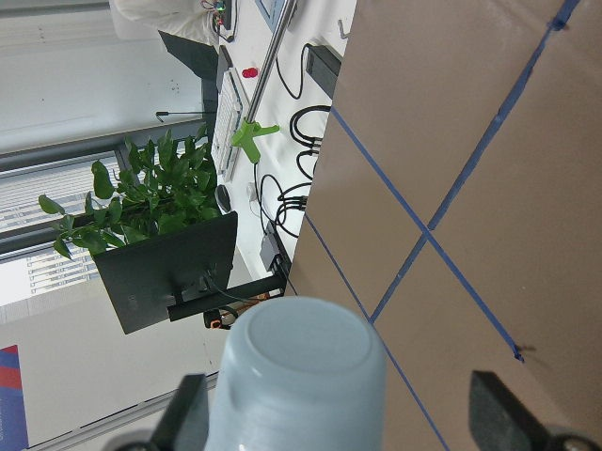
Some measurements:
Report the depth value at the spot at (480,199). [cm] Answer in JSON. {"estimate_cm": 42.4}
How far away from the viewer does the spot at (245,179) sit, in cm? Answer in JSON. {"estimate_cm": 134.4}
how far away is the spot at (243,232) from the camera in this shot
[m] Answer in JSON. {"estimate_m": 1.518}
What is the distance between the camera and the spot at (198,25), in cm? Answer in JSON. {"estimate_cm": 146.7}
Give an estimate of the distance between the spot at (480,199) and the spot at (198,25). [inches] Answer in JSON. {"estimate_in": 52.5}
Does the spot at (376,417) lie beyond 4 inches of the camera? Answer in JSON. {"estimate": true}
